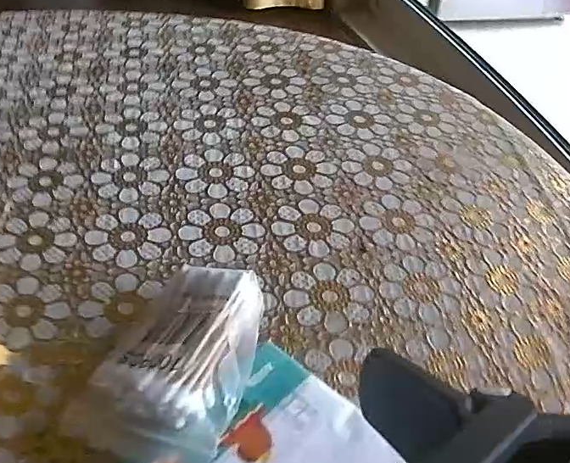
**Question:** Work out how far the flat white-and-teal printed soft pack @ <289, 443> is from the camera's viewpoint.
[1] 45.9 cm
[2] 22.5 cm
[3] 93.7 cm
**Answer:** 2

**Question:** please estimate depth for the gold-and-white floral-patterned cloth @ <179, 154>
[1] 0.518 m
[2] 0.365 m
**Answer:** 2

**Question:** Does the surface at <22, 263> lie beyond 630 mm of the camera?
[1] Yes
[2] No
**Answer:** 2

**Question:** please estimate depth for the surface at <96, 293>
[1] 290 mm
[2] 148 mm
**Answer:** 1

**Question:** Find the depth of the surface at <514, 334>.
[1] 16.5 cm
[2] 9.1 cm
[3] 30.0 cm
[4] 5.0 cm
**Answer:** 3

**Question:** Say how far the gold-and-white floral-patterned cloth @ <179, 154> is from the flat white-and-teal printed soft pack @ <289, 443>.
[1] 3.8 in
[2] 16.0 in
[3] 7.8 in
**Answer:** 3

